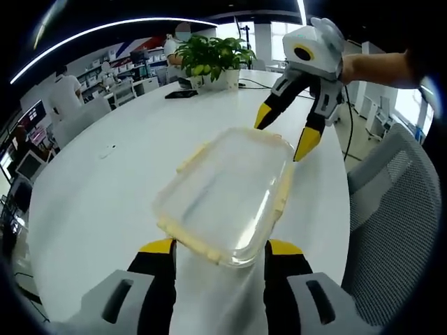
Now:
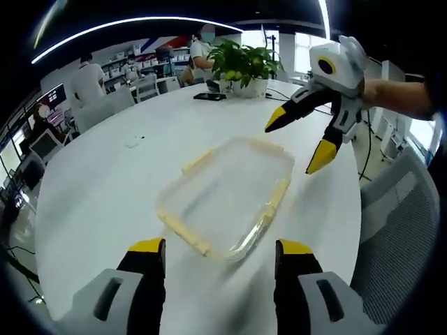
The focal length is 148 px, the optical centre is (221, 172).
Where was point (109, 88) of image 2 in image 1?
[87, 98]
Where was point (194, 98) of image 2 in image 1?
[166, 97]
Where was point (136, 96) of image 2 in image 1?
[114, 102]
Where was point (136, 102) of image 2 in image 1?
[113, 108]
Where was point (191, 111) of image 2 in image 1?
[165, 111]
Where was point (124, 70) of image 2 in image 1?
[101, 77]
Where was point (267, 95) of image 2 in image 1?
[240, 85]
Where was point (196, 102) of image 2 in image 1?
[168, 102]
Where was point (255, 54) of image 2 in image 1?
[224, 45]
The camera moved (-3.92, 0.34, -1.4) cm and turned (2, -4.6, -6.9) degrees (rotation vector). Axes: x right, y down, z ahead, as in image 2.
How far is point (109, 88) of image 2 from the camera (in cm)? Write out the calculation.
Same point in image 1: (87, 98)
Lens distortion: too large to triangulate
Estimated depth ≈ 331.4 cm
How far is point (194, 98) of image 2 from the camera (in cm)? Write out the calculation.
Same point in image 1: (166, 97)
Lens distortion: too large to triangulate
Estimated depth ≈ 70.6 cm
